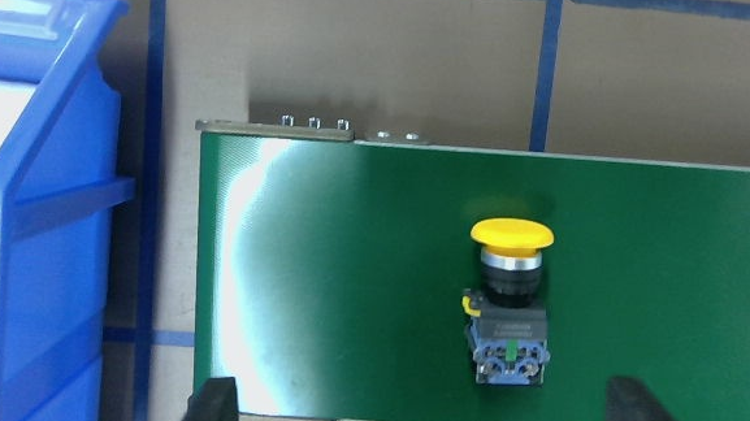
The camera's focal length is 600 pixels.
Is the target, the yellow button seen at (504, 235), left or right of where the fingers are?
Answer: Right.
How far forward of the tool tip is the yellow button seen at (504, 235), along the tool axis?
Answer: 14.2 centimeters.
